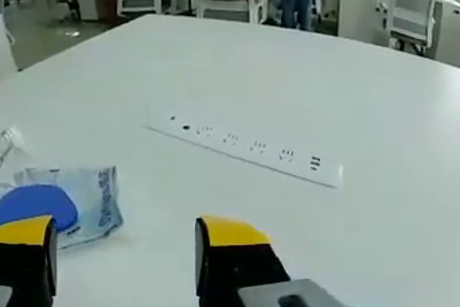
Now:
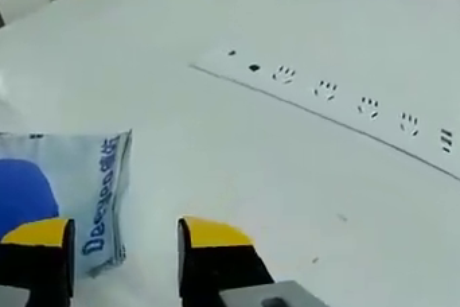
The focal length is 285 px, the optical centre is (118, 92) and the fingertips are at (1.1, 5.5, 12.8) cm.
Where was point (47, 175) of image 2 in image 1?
[68, 194]
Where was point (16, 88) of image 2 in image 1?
[24, 138]
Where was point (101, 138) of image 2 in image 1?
[95, 170]
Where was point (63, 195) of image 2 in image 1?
[80, 203]
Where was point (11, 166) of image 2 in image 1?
[39, 189]
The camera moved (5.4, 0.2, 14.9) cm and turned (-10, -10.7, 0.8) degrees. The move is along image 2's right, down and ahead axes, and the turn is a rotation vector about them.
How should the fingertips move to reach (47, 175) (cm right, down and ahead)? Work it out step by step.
Same point in image 1: (68, 194)
Lens distortion: small
Corrected for the turn = (68, 194) rotated by (10, 10.7, -0.8) degrees = (124, 140)
Disparity in x = 124 - 47 = 77 px
Pixels from centre = 124 - 118 = 6 px
Depth = (focal length * move right - pixels from centre * move ahead) / disparity = (285 * 5.4 - 6 * 14.9) / 77 = (1539 - 89.4) / 77 = 1449.6 / 77 = 18.8 cm
Right of the camera ~ -4.9 cm
Down from the camera ~ 5.8 cm
From the fingertips = (right, down, depth) - fingertips = (-4.9, 5.8, 18.8) - (1.1, 5.5, 12.8) = (-6.0, 0.3, 6.0) cm
Would the fingertips close on that exact spot? no
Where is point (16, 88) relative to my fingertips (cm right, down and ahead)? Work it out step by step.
Same point in image 1: (24, 138)
Lens distortion: small
Corrected for the turn = (24, 138) rotated by (10, 10.7, -0.8) degrees = (81, 88)
Disparity in x = 81 - 16 = 65 px
Pixels from centre = 81 - 118 = -37 px
Depth = (focal length * move right - pixels from centre * move ahead) / disparity = (285 * 5.4 - (-37) * 14.9) / 65 = (1539 - (-551.3)) / 65 = 2090.3 / 65 = 32.2 cm
Right of the camera ~ -12.0 cm
Down from the camera ~ -0.5 cm
From the fingertips = (right, down, depth) - fingertips = (-12.0, -0.5, 32.2) - (1.1, 5.5, 12.8) = (-13.1, -6.0, 19.4) cm
Would the fingertips close on that exact spot? no
